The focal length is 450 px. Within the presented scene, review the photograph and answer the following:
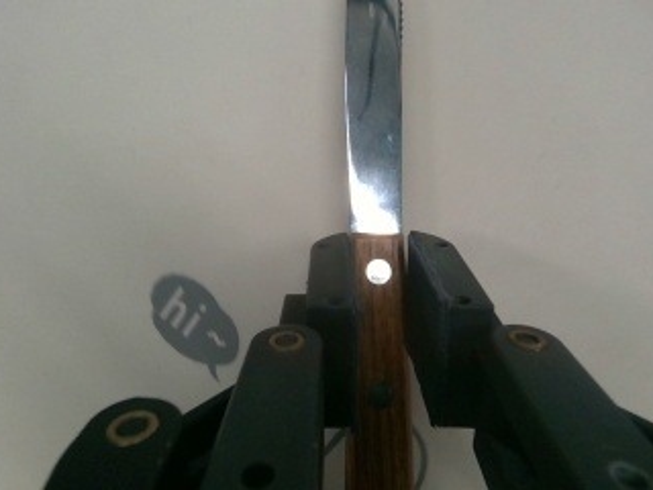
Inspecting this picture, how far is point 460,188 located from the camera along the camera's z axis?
0.124 metres

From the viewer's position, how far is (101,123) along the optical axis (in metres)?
0.146

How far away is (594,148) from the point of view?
12.0 centimetres

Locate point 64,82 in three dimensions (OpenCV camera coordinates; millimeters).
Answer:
(-88, -55, 151)

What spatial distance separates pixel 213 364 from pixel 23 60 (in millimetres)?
125

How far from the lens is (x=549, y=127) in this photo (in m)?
0.123

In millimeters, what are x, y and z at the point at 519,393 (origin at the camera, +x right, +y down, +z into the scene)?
(26, 20, 58)

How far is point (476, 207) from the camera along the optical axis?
0.402ft

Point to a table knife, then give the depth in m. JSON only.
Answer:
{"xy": [374, 133], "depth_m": 0.097}

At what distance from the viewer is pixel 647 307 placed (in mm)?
112

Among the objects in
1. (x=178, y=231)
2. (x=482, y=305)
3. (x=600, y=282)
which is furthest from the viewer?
(x=178, y=231)

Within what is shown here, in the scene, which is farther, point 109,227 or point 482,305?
point 109,227

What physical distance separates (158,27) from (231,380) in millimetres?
117

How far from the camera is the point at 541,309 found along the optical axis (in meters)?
0.116

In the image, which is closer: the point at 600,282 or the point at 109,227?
the point at 600,282

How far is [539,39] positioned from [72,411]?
0.175 meters

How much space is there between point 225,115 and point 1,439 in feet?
0.390

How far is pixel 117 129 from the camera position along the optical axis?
14.4 cm
